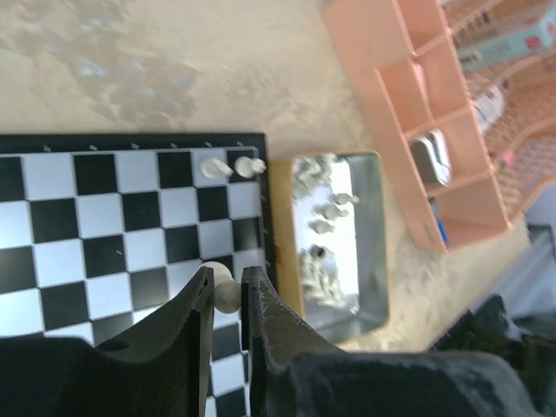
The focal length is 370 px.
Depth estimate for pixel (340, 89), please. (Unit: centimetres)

Around 43.0 centimetres

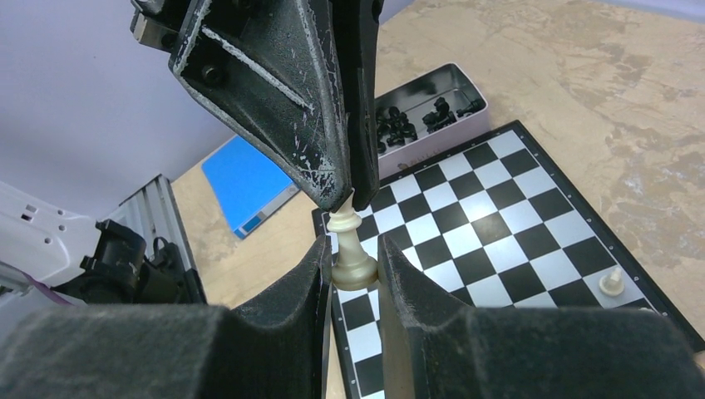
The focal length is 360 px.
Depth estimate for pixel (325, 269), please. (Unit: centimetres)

Around 10.2 centimetres

